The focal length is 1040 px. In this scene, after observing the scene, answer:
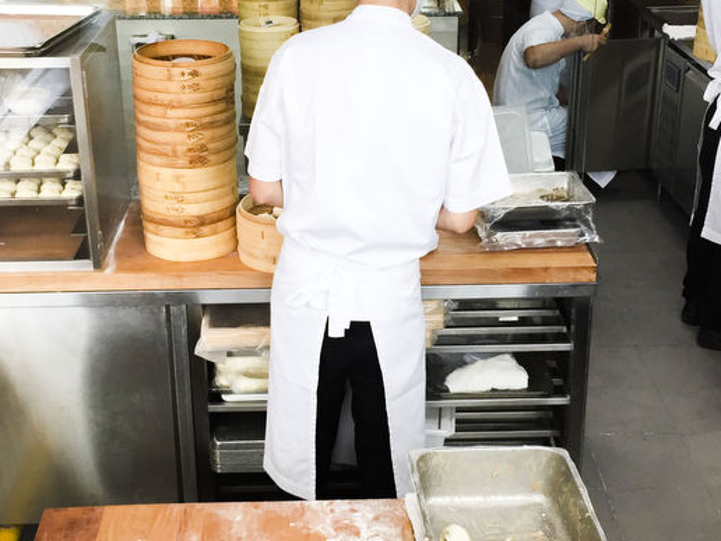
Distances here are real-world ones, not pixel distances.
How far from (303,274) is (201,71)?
571 millimetres

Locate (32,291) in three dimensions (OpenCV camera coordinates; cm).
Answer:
(-83, 5, 263)

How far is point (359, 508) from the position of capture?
6.30 ft

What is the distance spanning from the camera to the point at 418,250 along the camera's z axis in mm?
2309

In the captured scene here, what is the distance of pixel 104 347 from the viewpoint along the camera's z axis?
2720 millimetres

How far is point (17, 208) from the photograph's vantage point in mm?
2897

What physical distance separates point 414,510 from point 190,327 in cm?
107

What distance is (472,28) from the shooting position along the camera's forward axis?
18.5ft

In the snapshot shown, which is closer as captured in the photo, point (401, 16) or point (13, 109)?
point (401, 16)

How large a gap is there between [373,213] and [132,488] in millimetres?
1195

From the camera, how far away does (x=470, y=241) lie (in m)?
2.75

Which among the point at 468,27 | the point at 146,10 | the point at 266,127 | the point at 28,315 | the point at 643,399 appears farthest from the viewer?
the point at 468,27

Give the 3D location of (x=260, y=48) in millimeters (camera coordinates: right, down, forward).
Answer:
(-281, -625, 2902)

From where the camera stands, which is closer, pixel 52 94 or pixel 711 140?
pixel 52 94

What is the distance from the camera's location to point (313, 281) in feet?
7.54

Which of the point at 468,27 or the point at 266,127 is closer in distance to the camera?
the point at 266,127

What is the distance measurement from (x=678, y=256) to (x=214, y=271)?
9.32 ft

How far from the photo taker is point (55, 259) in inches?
106

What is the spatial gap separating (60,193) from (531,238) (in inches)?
47.1

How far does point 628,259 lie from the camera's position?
15.7ft

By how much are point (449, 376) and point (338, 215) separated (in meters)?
0.77

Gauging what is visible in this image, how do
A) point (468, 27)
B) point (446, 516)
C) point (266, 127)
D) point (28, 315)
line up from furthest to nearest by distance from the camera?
point (468, 27), point (28, 315), point (266, 127), point (446, 516)

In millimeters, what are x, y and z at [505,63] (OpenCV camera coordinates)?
(630, -901, 4496)
